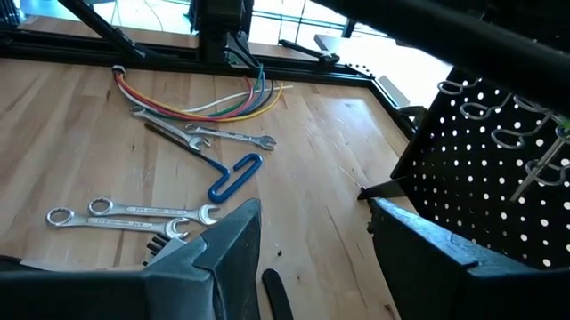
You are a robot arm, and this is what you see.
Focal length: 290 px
* **L/R of the blue T-handled key located at x=234, y=174 w.r.t. gripper:** left
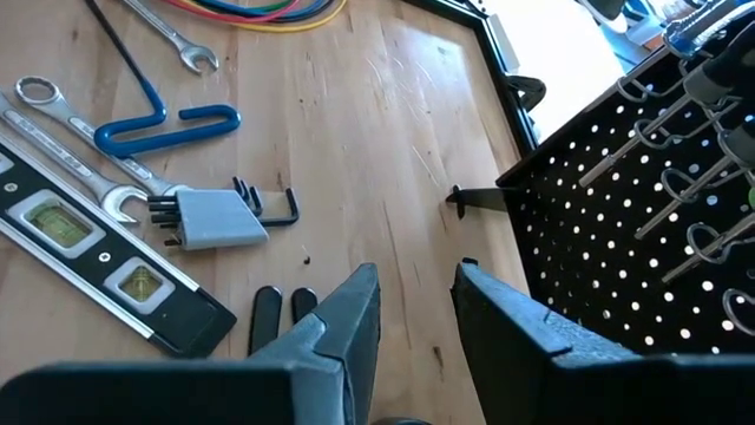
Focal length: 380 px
* **L/R of the tools w.r.t. gripper:** left
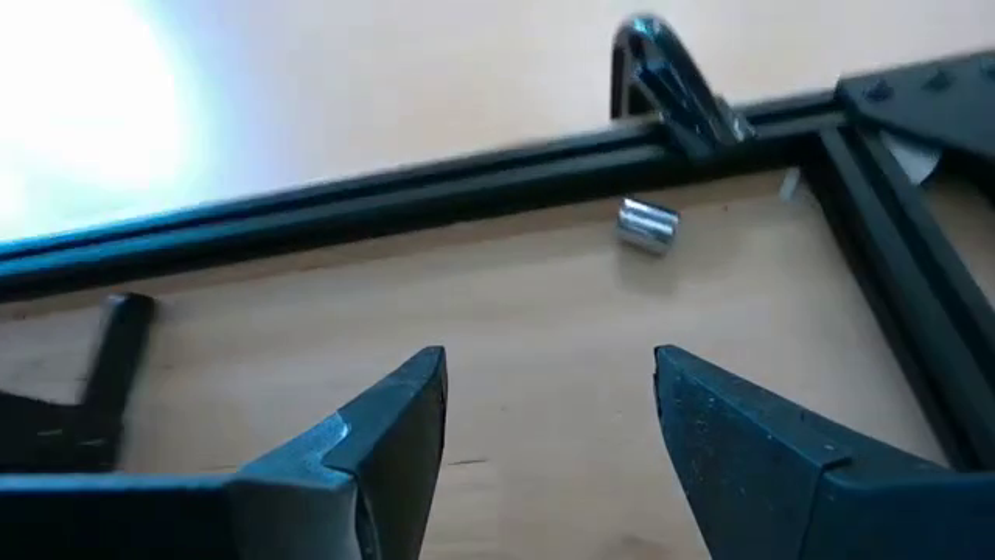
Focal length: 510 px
* **L/R of the black frame rail w.r.t. gripper:** left
